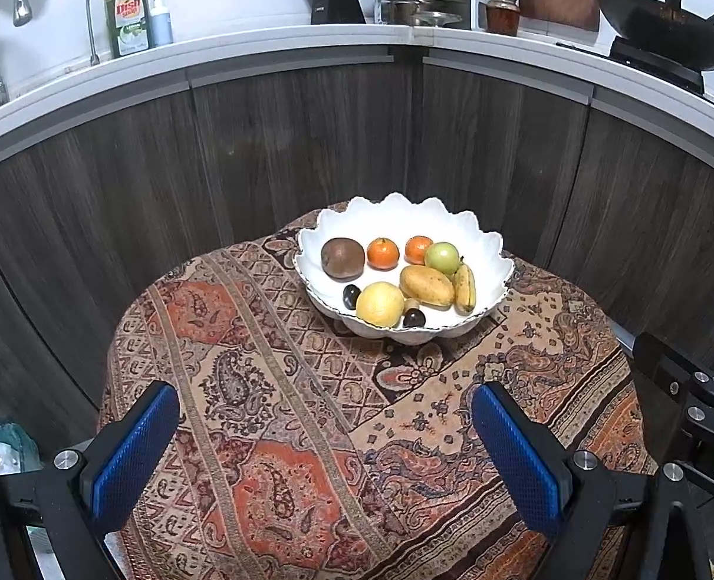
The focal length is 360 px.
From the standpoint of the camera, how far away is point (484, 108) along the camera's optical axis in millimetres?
554

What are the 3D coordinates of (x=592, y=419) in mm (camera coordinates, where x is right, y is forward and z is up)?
(272, 332, -148)

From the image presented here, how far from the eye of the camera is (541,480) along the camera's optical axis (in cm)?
6.8

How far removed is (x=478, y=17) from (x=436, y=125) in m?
0.516

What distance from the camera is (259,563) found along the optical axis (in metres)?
0.229

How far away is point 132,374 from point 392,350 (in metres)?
0.314

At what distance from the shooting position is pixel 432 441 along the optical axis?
0.331m

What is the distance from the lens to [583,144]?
441mm

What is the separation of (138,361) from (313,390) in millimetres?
223

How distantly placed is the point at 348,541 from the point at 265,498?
8.3 centimetres

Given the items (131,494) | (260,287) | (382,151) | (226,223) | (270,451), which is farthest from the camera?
(382,151)

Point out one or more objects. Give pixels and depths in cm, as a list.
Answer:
- yellow lemon (379, 303): 40.4 cm
- white scalloped bowl (492, 249): 48.7 cm
- white counter (270, 42): 44.9 cm
- brown kiwi (342, 257): 47.3 cm
- mango (425, 286): 45.1 cm
- patterned cloth (270, 412): 35.1 cm

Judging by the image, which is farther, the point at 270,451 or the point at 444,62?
the point at 444,62

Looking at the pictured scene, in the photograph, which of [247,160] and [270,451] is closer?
[270,451]

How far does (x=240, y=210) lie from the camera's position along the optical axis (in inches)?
24.14

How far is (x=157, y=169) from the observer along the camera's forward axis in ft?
1.569

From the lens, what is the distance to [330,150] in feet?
2.149

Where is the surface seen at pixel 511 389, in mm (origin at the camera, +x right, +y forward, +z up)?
(175, 373, -112)
